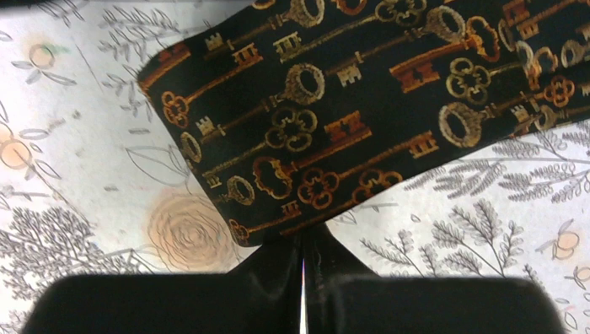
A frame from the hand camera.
Prompt: Checking: how far is the point at (36, 158) from my camera right now, in centimeters?
Response: 14.9 centimeters

Prompt: Figure out whether the point at (172, 2) or the point at (31, 229) is nearer the camera.
Response: the point at (172, 2)

Prompt: distance from camera to the point at (460, 200), in centimeters?
Response: 14.9 centimeters

Prompt: the point at (18, 230) vs the point at (534, 72), which is further away
Response: the point at (18, 230)

Prompt: Estimate the camera's range to the point at (357, 214). I need it in centimeters.
Response: 15.3 centimeters

Prompt: Using depth, how far is the point at (18, 230) from the point at (31, 229), in centimeters?
Response: 0.6 centimeters

Prompt: Next, the distance between the point at (357, 214) and the point at (172, 2). I need it in centimeters.
Response: 10.7 centimeters

Prompt: Straight-line distance, the point at (534, 72) to the point at (460, 200), in centimeters?
Response: 5.5 centimeters

